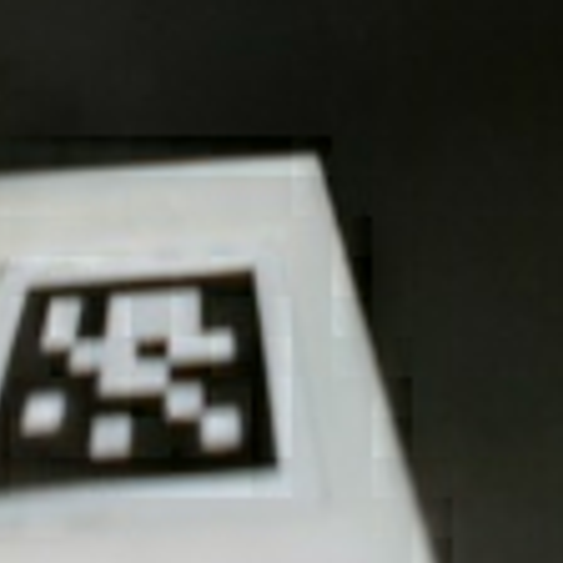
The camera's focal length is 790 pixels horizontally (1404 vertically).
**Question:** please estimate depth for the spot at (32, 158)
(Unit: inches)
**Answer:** Roughly 3.6 inches from the viewpoint.

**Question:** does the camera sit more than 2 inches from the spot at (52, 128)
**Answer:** yes

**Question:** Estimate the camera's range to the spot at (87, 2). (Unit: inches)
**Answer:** Somewhere near 3.5 inches.

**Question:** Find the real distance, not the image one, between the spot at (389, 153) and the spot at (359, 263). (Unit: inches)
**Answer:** About 0.3 inches apart.

